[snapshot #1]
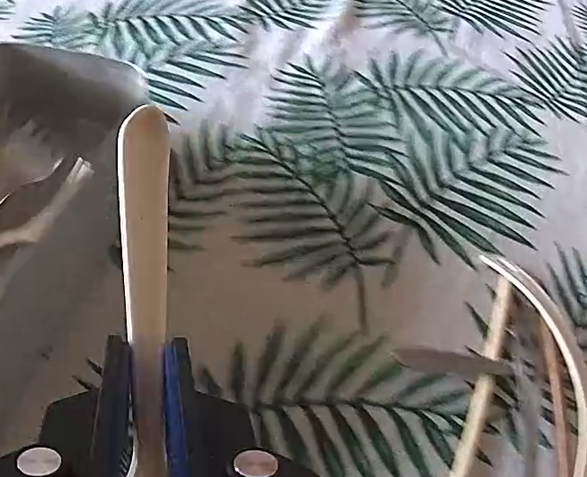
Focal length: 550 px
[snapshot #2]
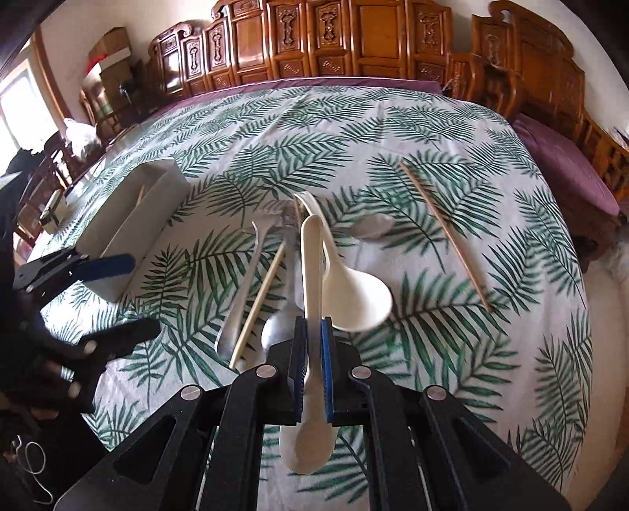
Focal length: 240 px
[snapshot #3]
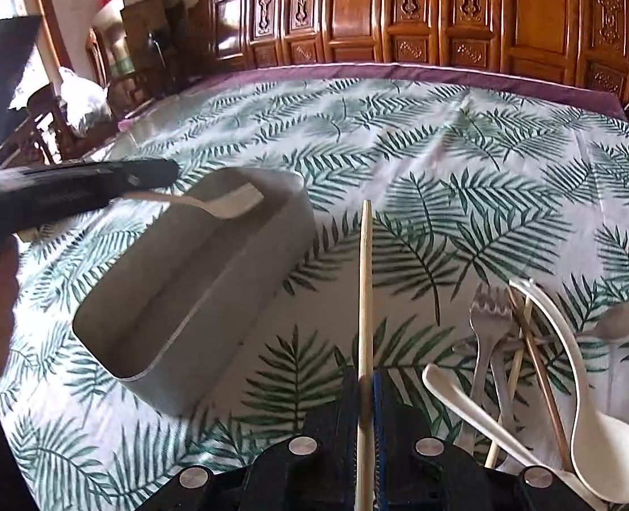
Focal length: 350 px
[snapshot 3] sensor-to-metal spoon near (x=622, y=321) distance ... 16.1 centimeters
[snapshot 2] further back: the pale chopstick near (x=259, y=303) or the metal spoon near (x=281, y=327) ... the pale chopstick
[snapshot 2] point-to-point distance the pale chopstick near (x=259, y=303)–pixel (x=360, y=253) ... 9.8 centimeters
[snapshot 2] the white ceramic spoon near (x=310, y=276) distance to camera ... 12.5 centimeters
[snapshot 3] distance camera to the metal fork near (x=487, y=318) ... 20.9 centimeters
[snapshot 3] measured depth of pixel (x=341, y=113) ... 52.1 centimeters
